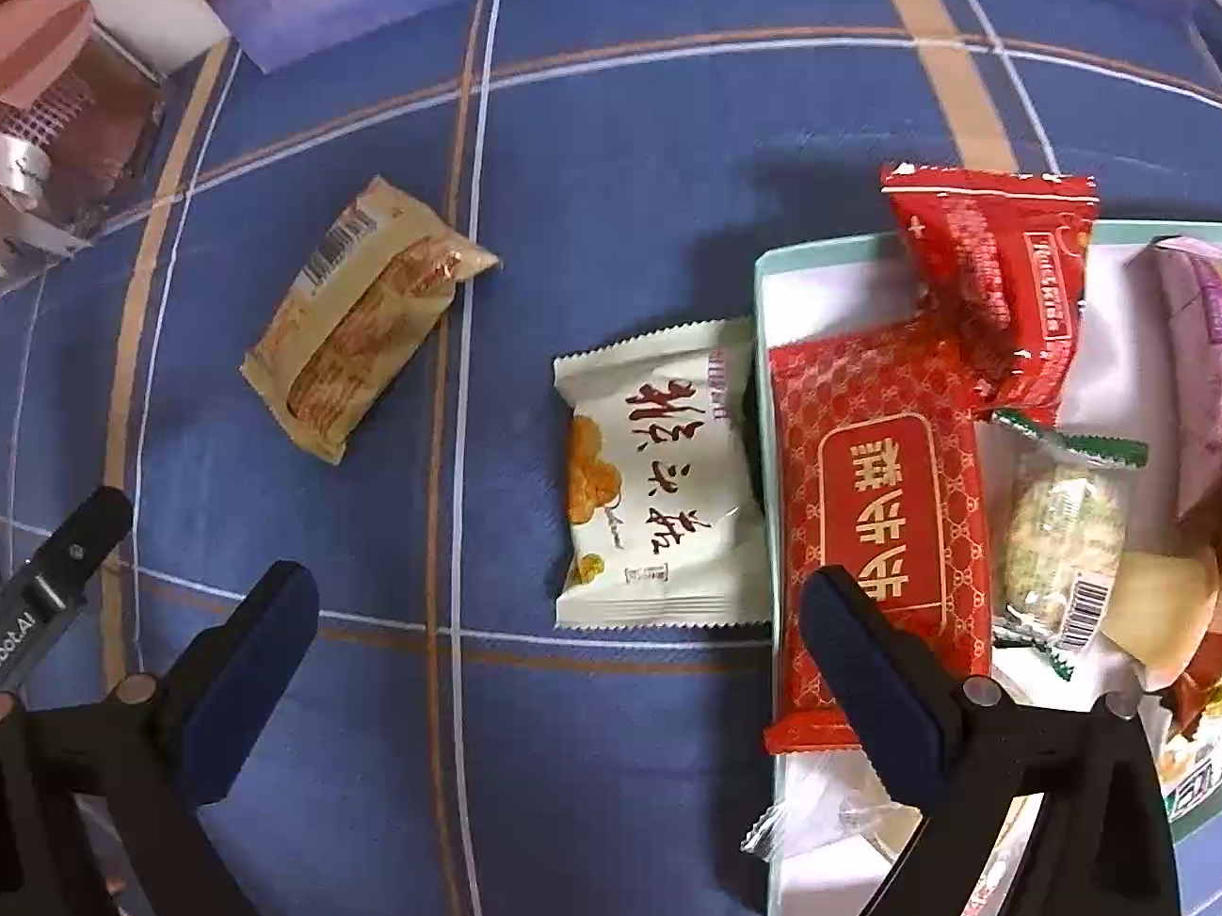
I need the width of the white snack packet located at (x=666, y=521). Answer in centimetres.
Edge to edge, the white snack packet located at (x=666, y=521) spans 5.1 centimetres.

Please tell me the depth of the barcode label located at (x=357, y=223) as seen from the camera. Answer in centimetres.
The range from the camera to the barcode label located at (x=357, y=223) is 19.2 centimetres.

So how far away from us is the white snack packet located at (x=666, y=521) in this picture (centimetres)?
The z-distance from the camera to the white snack packet located at (x=666, y=521) is 15.9 centimetres.

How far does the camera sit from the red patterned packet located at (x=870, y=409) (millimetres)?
The red patterned packet located at (x=870, y=409) has a depth from the camera of 138 millimetres.

